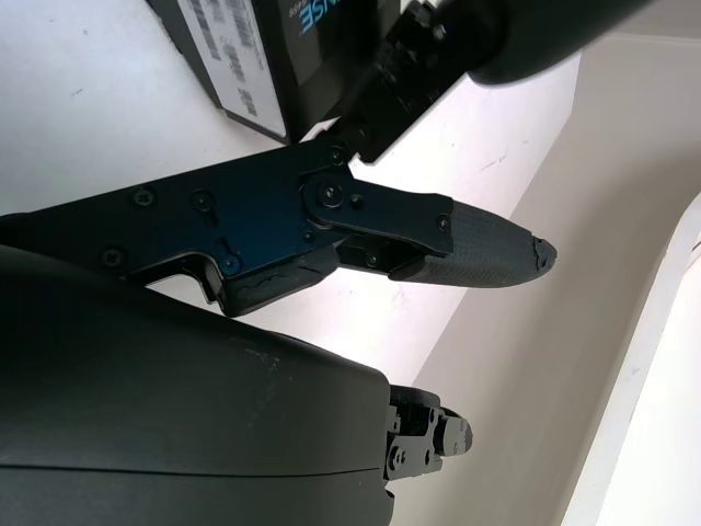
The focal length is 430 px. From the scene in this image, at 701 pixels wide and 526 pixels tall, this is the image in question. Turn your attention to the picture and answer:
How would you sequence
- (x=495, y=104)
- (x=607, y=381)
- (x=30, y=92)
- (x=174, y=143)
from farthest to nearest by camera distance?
(x=607, y=381) → (x=495, y=104) → (x=174, y=143) → (x=30, y=92)

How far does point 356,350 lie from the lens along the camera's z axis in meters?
0.47

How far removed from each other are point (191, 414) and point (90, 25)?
0.17 m

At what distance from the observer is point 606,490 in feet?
1.64

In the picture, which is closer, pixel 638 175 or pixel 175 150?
pixel 175 150

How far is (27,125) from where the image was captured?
15.9 centimetres

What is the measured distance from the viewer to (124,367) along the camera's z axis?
0.179 ft

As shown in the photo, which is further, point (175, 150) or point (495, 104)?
point (495, 104)

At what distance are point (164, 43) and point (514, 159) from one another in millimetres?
587

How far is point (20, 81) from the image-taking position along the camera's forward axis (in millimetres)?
152

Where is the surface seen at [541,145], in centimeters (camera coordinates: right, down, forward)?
(32.4, -21.2, 76.4)

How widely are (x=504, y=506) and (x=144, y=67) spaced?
69.3 centimetres

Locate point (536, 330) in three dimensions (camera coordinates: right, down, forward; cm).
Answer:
(29.0, 10.9, 70.6)

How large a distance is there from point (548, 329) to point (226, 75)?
665 millimetres

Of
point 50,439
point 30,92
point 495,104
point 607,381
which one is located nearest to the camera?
point 50,439

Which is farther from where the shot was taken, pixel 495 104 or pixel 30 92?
pixel 495 104

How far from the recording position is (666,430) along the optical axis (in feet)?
2.01

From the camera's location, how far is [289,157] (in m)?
0.09

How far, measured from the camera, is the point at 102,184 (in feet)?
0.62

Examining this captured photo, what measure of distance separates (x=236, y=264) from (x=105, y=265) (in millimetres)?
21

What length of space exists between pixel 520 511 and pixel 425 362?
25.1 cm

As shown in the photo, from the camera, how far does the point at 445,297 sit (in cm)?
65.0

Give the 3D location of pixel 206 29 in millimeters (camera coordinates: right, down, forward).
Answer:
(-57, -88, 159)
